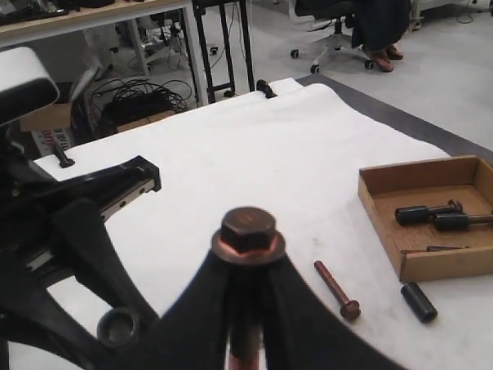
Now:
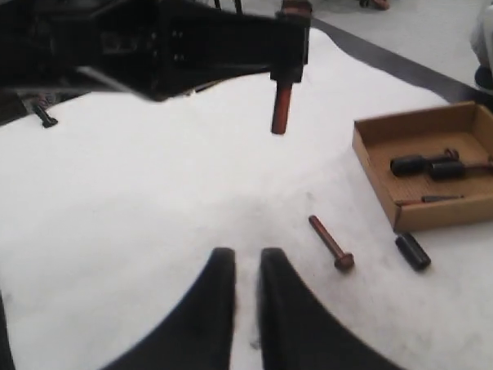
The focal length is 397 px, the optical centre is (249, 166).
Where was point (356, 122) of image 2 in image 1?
[361, 171]
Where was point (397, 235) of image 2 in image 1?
[402, 284]
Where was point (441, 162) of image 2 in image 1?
[445, 213]
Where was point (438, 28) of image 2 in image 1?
[440, 88]
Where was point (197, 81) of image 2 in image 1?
moved
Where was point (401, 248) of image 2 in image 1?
[407, 298]
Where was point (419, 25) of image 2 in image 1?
[421, 86]
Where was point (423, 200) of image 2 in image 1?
[428, 250]
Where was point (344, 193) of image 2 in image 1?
[350, 240]
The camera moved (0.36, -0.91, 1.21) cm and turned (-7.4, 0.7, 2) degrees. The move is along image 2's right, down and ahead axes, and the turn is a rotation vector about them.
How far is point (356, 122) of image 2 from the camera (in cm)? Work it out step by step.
Match in image 1: (361, 171)
Lens distortion: small
Without the rotation = (361, 171) rotated by (7.4, -0.7, -2) degrees = (356, 116)
Shift in y = 116 − 122 = -6 px, too small to triangulate
Depth ≈ 49.1 cm
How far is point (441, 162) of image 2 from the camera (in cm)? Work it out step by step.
Match in image 1: (445, 213)
Lens distortion: small
Without the rotation = (445, 213) rotated by (7.4, -0.7, -2) degrees = (439, 155)
Shift in y = 155 − 162 = -7 px, too small to triangulate
Depth ≈ 46.1 cm
